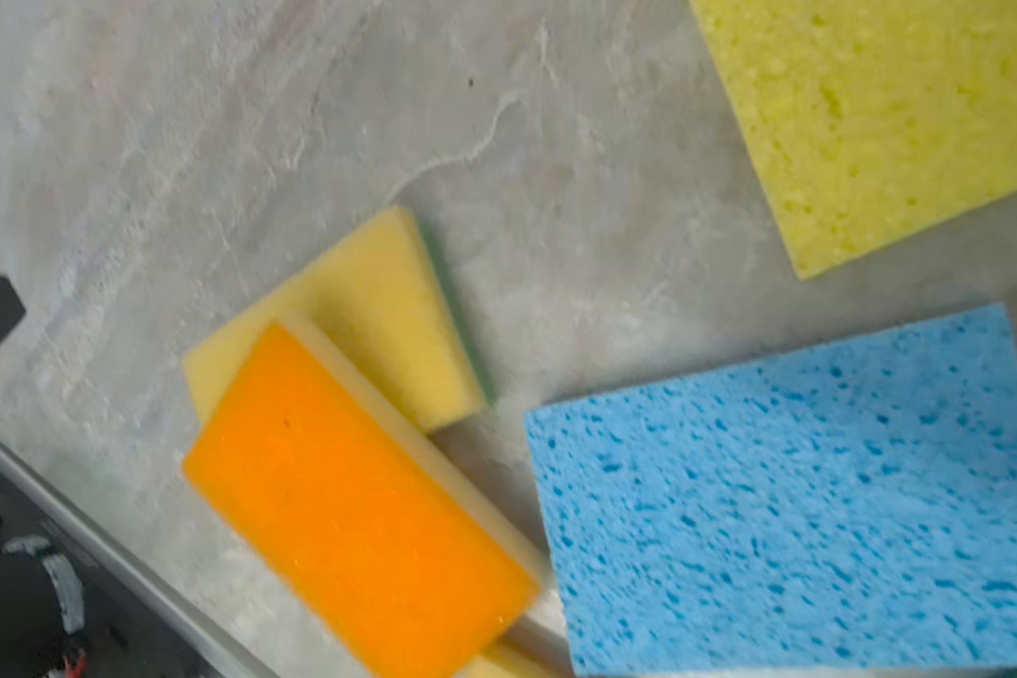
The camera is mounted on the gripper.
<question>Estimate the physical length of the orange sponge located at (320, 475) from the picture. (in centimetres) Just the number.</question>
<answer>11.4</answer>
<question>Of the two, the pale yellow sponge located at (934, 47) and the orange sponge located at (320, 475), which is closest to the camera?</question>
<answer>pale yellow sponge</answer>
